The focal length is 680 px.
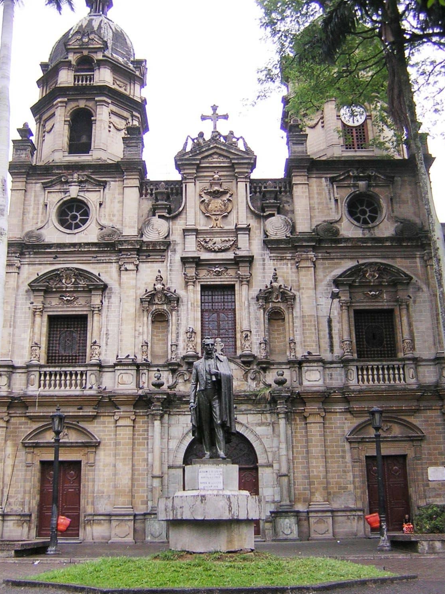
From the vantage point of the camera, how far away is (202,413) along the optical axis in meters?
13.0

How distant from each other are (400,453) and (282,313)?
19.5 ft

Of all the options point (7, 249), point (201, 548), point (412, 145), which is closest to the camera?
point (201, 548)

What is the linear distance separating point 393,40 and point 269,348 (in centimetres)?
1035

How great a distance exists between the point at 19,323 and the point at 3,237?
17.0ft

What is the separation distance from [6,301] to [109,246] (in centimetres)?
400

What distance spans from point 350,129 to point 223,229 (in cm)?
684

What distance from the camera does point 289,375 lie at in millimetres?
22524

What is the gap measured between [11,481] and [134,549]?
17.1ft

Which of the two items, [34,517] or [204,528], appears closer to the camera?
[204,528]

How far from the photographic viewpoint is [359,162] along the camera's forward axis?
984 inches

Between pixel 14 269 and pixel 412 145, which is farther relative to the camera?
pixel 14 269

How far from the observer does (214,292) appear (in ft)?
78.5

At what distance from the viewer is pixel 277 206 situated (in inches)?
966

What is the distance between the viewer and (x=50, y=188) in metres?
25.0

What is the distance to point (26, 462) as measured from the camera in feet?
71.7

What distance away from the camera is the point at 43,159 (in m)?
26.7

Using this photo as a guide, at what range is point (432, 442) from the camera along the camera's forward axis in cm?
2193

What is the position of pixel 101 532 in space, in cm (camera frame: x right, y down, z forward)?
(-372, 723, 2095)

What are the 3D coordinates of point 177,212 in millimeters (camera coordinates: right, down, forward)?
(-1627, -3060, 24426)

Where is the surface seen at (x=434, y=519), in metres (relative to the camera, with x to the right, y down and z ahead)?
(5.69, 5.96, 18.22)

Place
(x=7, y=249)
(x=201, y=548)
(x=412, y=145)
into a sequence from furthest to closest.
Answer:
(x=7, y=249) → (x=412, y=145) → (x=201, y=548)

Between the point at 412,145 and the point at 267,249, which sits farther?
the point at 267,249
